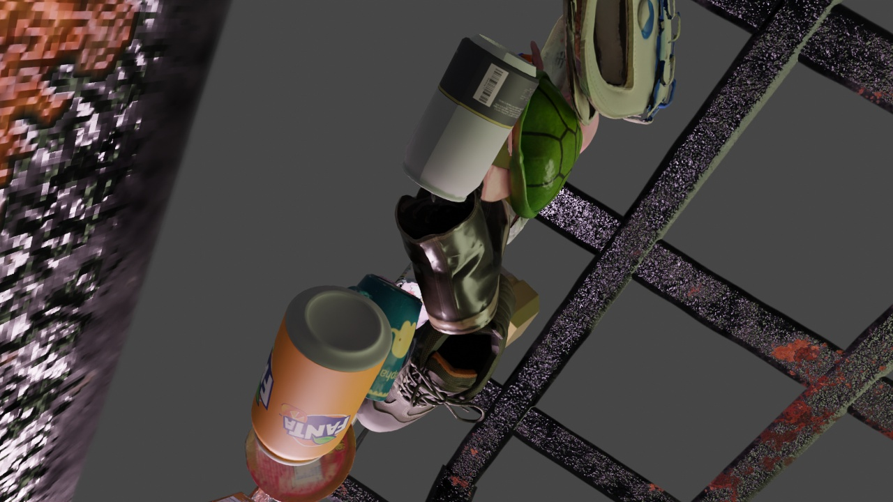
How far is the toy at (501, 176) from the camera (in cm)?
63.1
